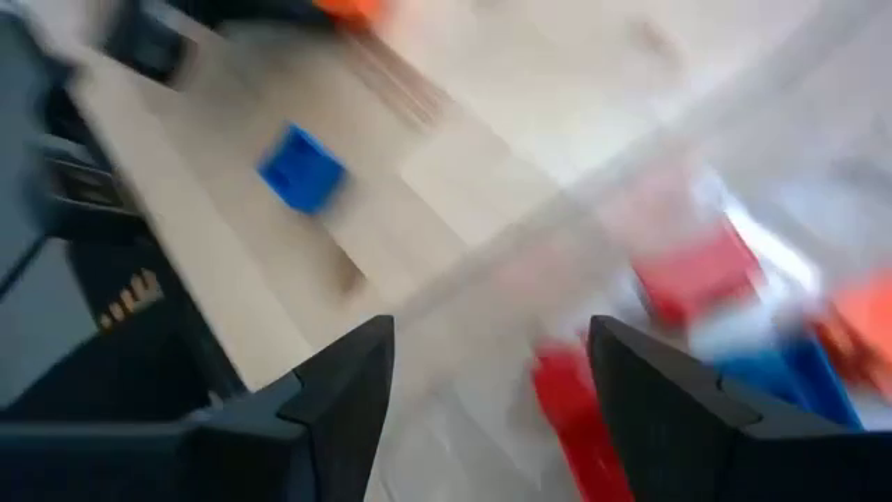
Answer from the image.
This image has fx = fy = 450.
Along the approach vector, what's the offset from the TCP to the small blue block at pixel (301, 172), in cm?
About 13.4cm.
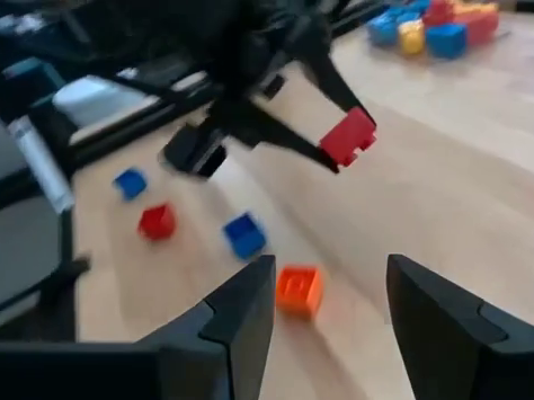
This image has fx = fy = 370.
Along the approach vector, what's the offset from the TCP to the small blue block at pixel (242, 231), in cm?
About 22.2cm.
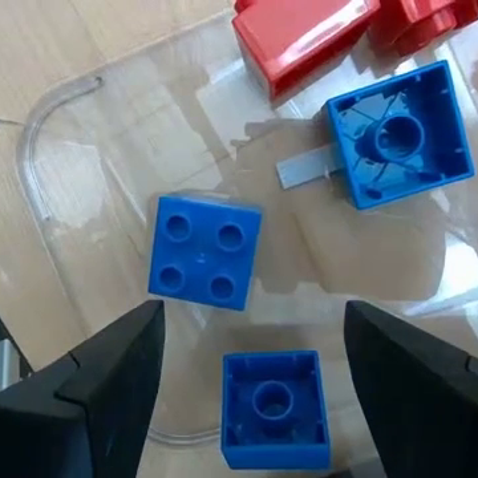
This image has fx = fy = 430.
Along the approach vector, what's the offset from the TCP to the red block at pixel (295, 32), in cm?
About 2.2cm.
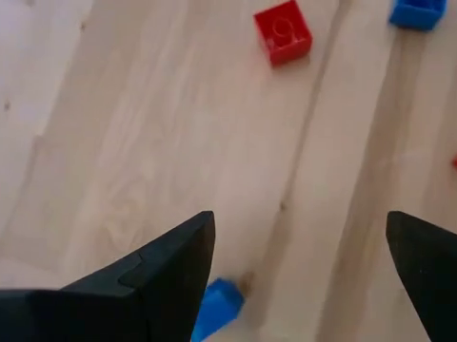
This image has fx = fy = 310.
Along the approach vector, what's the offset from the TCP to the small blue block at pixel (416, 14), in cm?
About 13.6cm.
